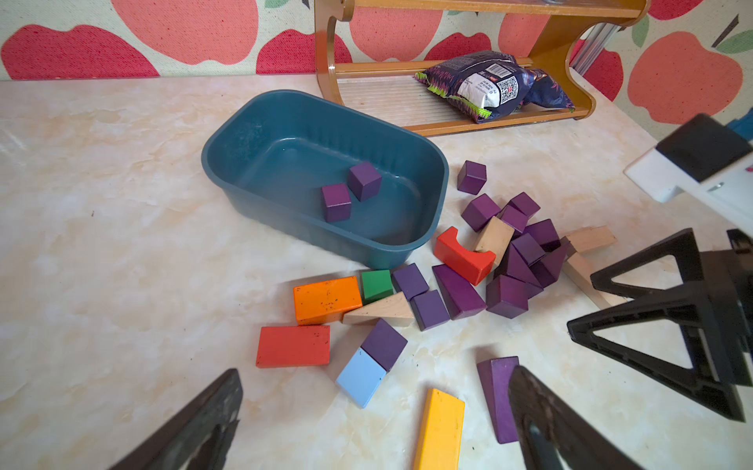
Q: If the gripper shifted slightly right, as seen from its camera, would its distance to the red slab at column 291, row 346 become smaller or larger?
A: Larger.
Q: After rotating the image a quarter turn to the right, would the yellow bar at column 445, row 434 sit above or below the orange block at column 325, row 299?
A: Below.
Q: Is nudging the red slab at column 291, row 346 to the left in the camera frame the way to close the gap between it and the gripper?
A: No.
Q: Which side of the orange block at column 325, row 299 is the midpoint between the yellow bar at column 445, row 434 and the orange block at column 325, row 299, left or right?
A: Right.
